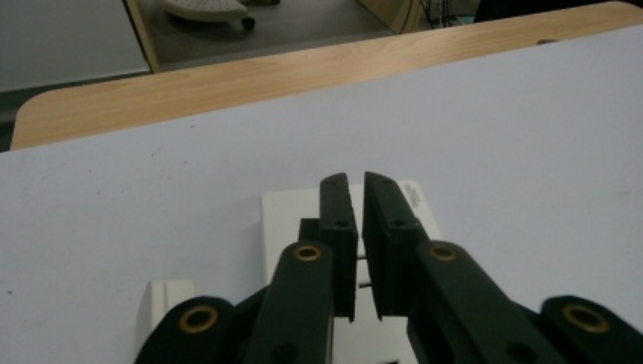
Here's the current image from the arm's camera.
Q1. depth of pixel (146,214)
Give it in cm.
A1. Around 18.3 cm.

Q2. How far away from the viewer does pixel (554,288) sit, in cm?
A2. Around 17.3 cm.

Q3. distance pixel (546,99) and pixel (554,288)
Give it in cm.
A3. Around 18.9 cm.

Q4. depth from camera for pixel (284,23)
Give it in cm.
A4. Around 165.7 cm.

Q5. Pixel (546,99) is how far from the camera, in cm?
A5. Around 28.8 cm.

